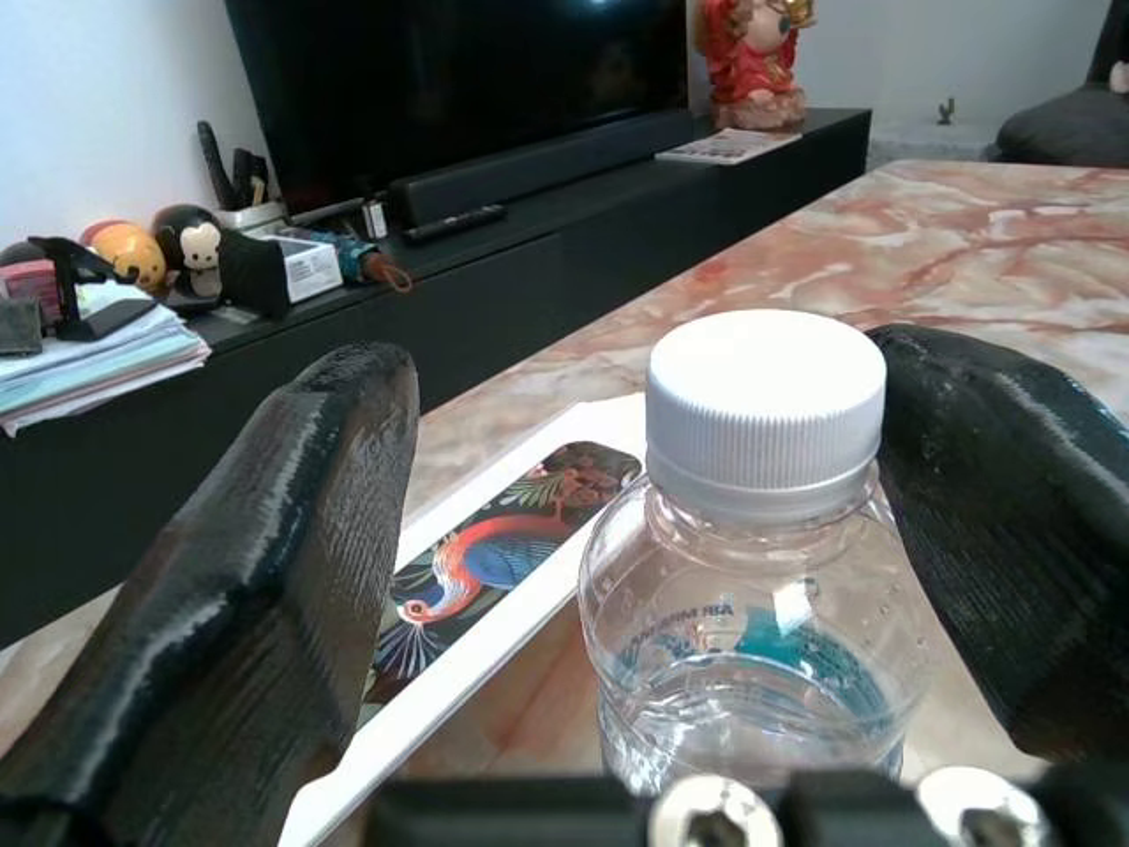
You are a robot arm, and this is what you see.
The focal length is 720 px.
Q1. How far away from the viewer does the white cap sit? Use a full sentence.
A1. Measured from the camera, the white cap is 0.076 m away.

Q2. Can you estimate how wide the white cap actually is? Use a full sentence.
A2. A grasp on the white cap requires a jaw opening of about 0.025 m.

